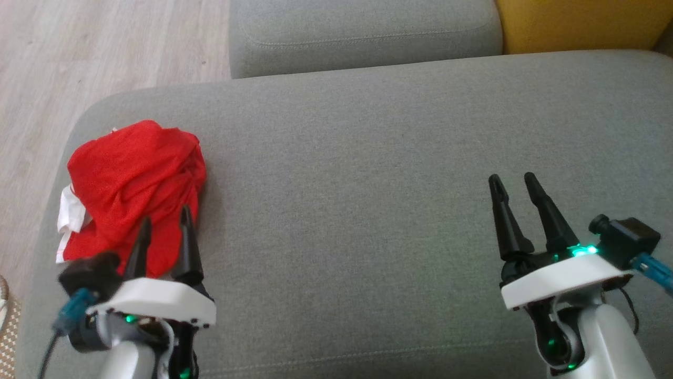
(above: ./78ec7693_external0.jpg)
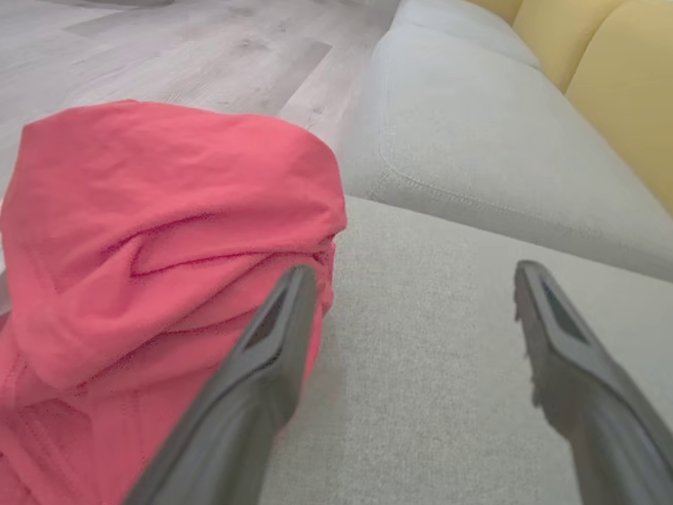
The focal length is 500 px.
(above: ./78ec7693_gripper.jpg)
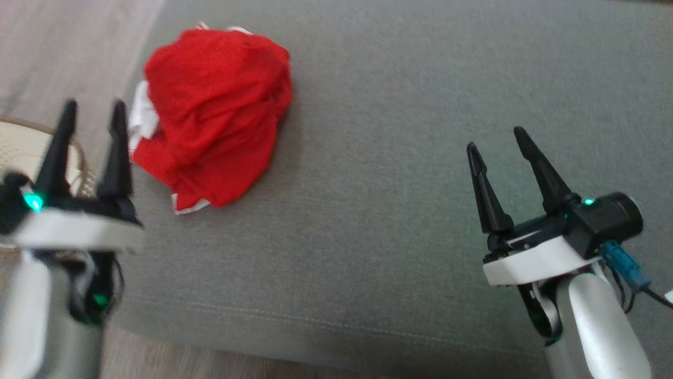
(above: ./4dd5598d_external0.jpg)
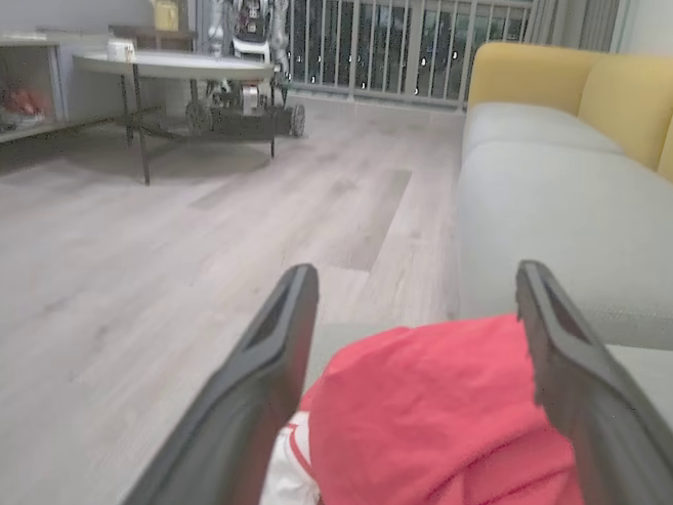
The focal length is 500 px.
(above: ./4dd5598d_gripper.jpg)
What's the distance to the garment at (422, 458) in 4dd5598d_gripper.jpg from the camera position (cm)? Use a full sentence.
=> From the lens, the garment at (422, 458) in 4dd5598d_gripper.jpg is about 21.3 cm away.
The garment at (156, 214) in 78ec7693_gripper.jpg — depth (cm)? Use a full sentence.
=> The z-distance from the camera to the garment at (156, 214) in 78ec7693_gripper.jpg is 20.9 cm.
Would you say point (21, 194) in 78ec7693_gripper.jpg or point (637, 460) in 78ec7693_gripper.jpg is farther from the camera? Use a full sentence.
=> Between point (21, 194) in 78ec7693_gripper.jpg and point (637, 460) in 78ec7693_gripper.jpg, the more distant from the lens is point (21, 194) in 78ec7693_gripper.jpg.
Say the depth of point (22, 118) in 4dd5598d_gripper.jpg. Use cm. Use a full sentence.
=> Measured from the camera, point (22, 118) in 4dd5598d_gripper.jpg is 219.8 cm away.
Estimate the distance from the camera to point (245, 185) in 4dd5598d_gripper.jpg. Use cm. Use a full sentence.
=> The image puts point (245, 185) in 4dd5598d_gripper.jpg at a depth of 215.9 cm.
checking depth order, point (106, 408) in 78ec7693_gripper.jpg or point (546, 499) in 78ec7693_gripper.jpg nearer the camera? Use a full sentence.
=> Comparing how far point (106, 408) in 78ec7693_gripper.jpg and point (546, 499) in 78ec7693_gripper.jpg are from the camera, the nearer is point (106, 408) in 78ec7693_gripper.jpg.
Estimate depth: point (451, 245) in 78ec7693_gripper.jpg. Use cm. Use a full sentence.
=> The distance between the lens and point (451, 245) in 78ec7693_gripper.jpg is 45.8 cm.
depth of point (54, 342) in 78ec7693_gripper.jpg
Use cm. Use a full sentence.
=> Point (54, 342) in 78ec7693_gripper.jpg sits 18.8 cm from the camera.
